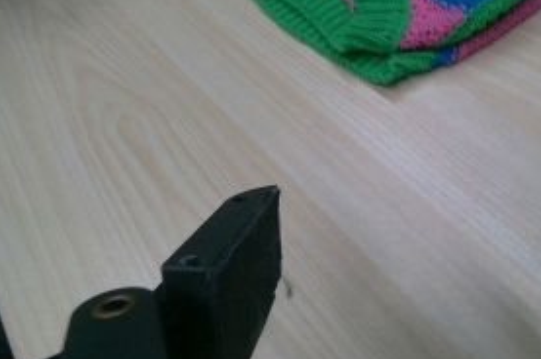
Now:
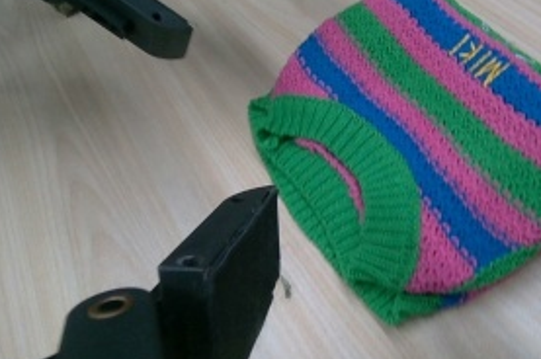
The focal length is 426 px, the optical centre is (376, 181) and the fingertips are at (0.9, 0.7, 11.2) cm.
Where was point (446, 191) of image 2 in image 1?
out of view
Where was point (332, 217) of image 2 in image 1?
[323, 15]
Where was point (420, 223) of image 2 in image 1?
out of view
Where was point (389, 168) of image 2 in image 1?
out of view
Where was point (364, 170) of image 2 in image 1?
out of view
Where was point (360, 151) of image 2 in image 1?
out of view
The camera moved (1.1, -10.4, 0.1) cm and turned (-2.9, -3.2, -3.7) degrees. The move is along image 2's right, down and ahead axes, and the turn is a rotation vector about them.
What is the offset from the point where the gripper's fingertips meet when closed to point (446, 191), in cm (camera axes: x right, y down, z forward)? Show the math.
Match in image 1: out of view, so can't triangulate
Depth ~ 17.8 cm
Right of the camera = (x - centre x) * depth / focal length = (446 - 376) * 17.8 / 426 = 2.9 cm
Down from the camera = (y - centre y) * depth / focal length = (191 - 181) * 17.8 / 426 = 0.4 cm
From the fingertips = (right, down, depth) - fingertips = (2.9, 0.4, 17.8) - (0.9, 0.7, 11.2) = (2.0, -0.3, 6.6) cm
Between the fingers? no
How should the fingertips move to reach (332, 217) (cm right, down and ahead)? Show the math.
Match in image 1: (323, 15)
Lens distortion: small
With the camera's turn undone = (323, 15) rotated by (2.9, 3.2, 3.7) degrees = (358, -12)
Parallax in y = -12 - 217 = -229 px
Pixels from centre = -12 - 181 = -193 px
Depth = (focal length * move down - pixels from centre * move ahead) / parallax = (426 * (-10.4) - (-193) * 0.1) / (-229) = (-4430.4 - (-19.3)) / (-229) = -4411.1 / (-229) = 19.3 cm
Right of the camera = (x - centre x) * depth / focal length = (332 - 376) * 19.3 / 426 = -2.0 cm
Down from the camera = (y - centre y) * depth / focal length = (217 - 181) * 19.3 / 426 = 1.6 cm
From the fingertips = (right, down, depth) - fingertips = (-2.0, 1.6, 19.3) - (0.9, 0.7, 11.2) = (-2.9, 0.9, 8.1) cm
Between the fingers? no
